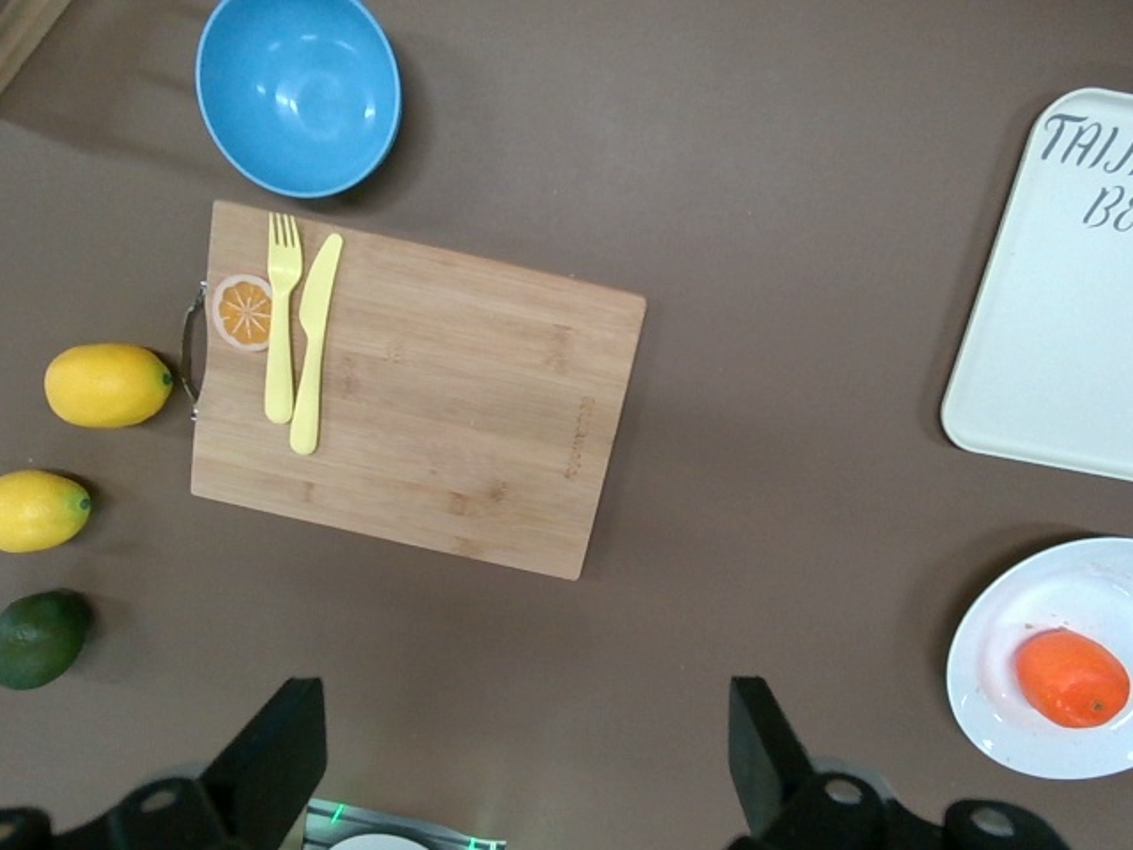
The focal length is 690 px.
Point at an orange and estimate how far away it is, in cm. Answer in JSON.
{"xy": [1073, 677], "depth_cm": 53.3}
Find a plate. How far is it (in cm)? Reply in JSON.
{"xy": [1001, 710], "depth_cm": 59.1}
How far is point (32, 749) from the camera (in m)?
0.653
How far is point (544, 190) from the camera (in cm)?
51.2
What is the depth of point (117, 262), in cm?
53.5
